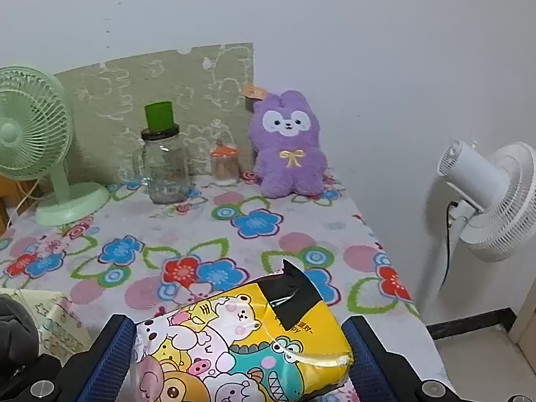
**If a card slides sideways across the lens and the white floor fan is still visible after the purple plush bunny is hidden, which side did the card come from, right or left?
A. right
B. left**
B

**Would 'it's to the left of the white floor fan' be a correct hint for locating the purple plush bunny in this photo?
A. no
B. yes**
B

